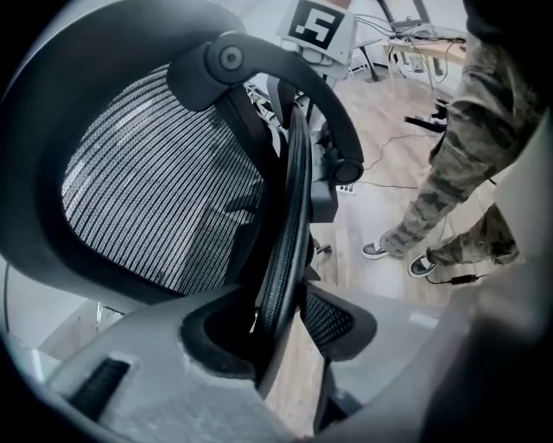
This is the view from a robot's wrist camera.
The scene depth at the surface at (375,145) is 95 centimeters.
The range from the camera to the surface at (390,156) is 82 centimeters.
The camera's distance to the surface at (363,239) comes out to 78 centimeters.
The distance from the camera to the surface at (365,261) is 71 centimeters.
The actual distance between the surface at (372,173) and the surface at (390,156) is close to 25 centimeters.
